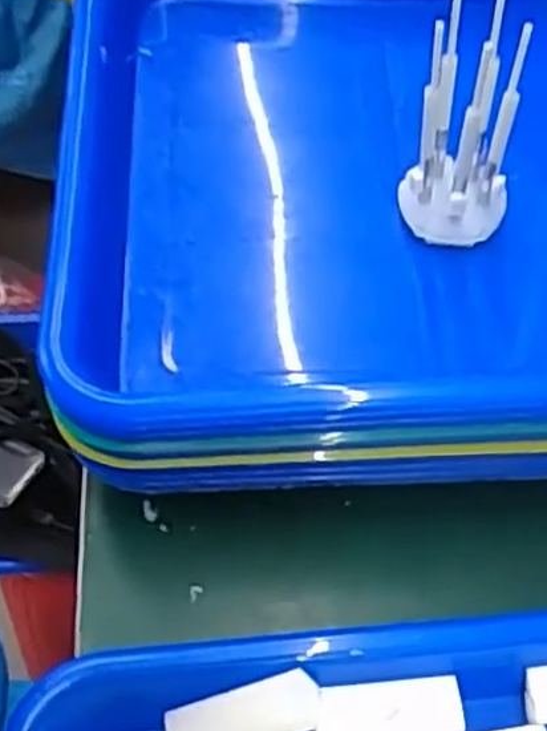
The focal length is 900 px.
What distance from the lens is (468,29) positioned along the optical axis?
43.3 centimetres

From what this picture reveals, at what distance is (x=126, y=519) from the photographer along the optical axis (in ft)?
1.06

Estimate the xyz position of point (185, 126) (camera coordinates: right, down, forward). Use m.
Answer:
(-0.033, -0.088, 0.387)

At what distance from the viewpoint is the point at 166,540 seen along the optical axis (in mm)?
320

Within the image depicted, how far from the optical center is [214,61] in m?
0.43

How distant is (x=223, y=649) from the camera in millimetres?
260

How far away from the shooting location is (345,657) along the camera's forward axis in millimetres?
260

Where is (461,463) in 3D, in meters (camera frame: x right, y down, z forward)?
(0.062, 0.034, 0.295)

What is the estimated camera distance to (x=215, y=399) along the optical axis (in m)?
0.28

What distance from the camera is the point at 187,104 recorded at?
40.0cm

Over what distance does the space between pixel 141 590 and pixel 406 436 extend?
10.9cm

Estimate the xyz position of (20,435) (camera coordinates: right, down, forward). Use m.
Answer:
(-0.187, 0.058, 0.690)

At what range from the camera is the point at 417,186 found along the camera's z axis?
34.1cm
